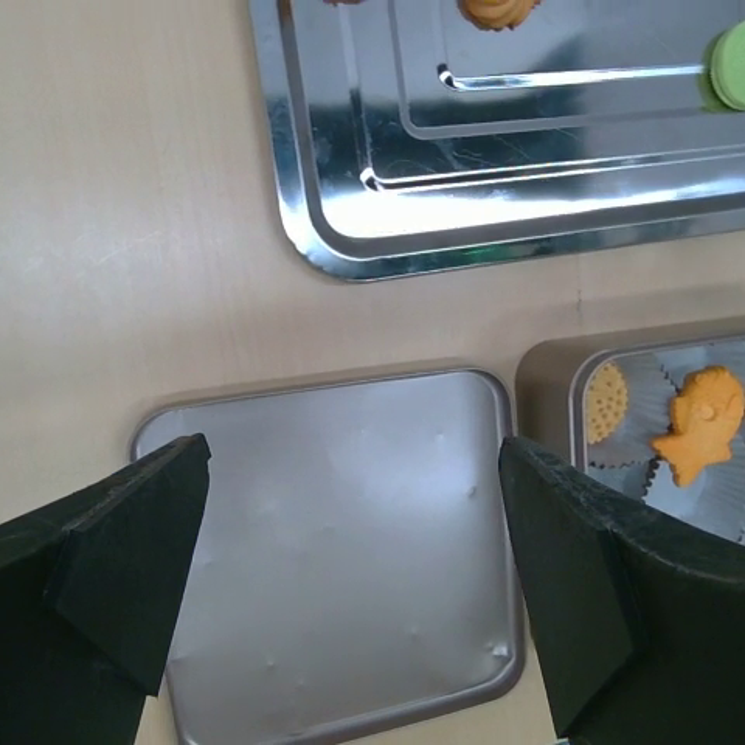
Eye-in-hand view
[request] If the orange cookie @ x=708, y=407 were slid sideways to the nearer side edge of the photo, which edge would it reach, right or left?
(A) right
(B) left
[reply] A
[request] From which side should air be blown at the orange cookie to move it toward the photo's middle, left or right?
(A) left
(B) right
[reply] B
